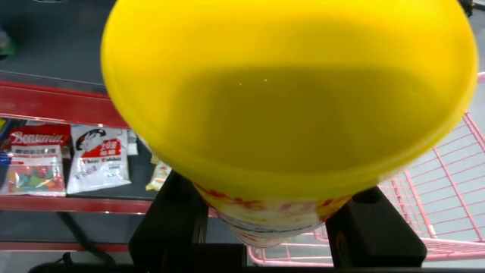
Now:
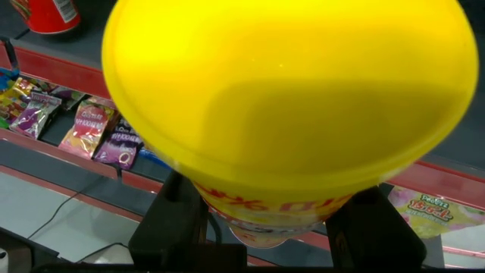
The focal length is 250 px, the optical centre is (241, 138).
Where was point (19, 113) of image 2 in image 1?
out of view
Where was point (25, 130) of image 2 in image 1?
out of view
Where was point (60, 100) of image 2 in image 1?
out of view
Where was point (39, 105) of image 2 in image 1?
out of view
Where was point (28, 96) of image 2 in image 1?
out of view
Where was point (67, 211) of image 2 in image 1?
out of view
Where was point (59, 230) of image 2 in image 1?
out of view
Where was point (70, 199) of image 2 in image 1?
out of view
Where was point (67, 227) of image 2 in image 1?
out of view
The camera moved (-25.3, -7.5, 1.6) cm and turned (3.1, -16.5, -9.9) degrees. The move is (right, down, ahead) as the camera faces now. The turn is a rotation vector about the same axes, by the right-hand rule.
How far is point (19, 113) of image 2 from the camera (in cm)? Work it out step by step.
Match in image 1: out of view, so can't triangulate
Depth by eye: about 77.5 cm
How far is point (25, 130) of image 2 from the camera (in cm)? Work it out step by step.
Match in image 1: out of view, so can't triangulate
Depth by eye: about 74.0 cm
